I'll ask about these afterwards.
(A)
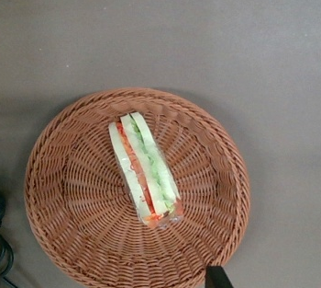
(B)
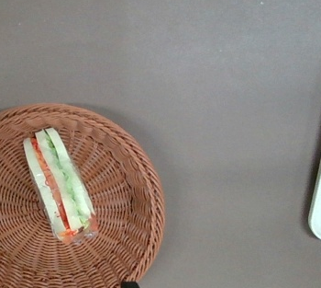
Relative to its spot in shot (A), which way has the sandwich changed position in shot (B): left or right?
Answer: left
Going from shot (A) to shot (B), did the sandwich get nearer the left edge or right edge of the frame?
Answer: left edge
